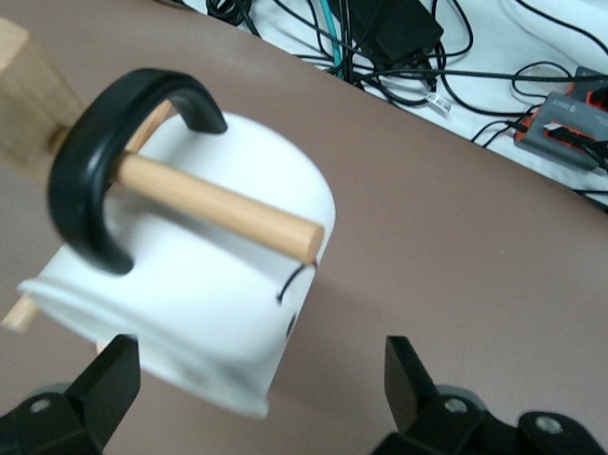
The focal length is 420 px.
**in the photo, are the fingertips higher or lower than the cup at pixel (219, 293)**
lower

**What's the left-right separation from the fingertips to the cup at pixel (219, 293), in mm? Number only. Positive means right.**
-11

